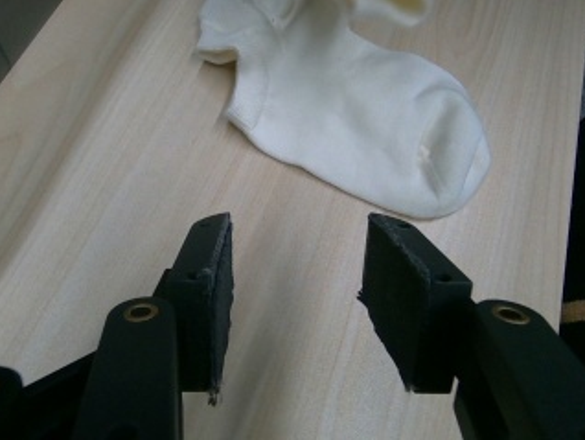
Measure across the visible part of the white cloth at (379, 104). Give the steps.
Physical size ≈ 15.2 cm
Endpoints: (200, 20), (488, 156)
Size in pixels = √((488 − 200)² + (156 − 20)²) = 318 px
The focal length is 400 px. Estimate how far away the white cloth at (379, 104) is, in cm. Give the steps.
Distance from the camera = focal length × physical size ÷ size in pixels = 400 × 15.2 ÷ 318 = 19.1 cm
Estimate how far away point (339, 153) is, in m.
0.177
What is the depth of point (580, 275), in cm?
25.6
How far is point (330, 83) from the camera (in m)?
0.191
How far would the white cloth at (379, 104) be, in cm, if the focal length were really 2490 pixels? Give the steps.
Distance from the camera = focal length × physical size ÷ size in pixels = 2490 × 15.2 ÷ 318 = 119.0 cm
